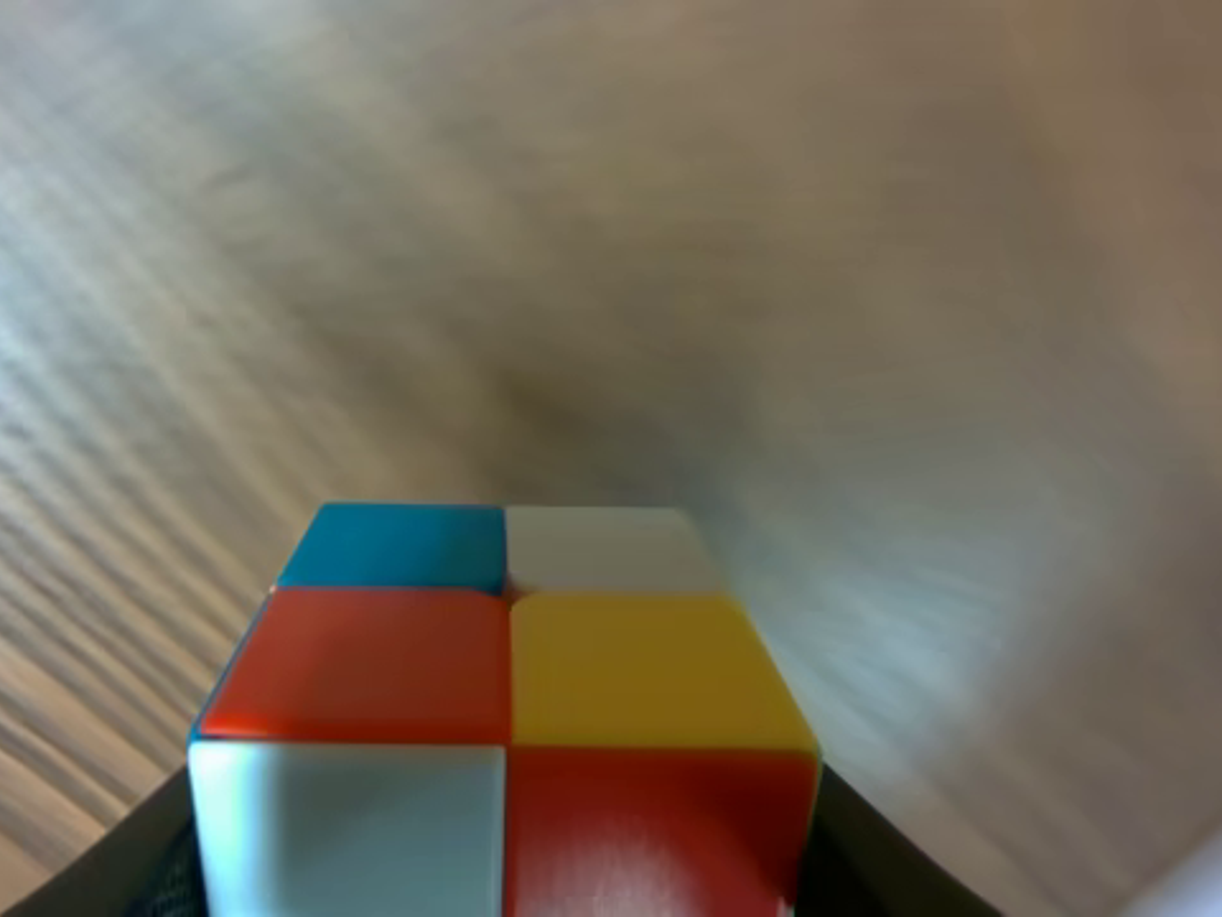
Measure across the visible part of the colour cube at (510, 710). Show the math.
Real size ≈ 4.9 cm
Endpoints: (204, 710), (798, 710)
Size in the image = 798 - 204 = 594 px
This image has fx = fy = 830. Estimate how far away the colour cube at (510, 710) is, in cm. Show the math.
Depth = focal length · real size / size in the image = 830 · 4.9 / 594 = 6.8 cm
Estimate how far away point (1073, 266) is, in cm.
15.2
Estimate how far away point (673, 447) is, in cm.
15.6
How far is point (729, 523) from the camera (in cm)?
16.2
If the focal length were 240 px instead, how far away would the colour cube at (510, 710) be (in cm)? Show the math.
Depth = focal length · real size / size in the image = 240 · 4.9 / 594 = 2.0 cm
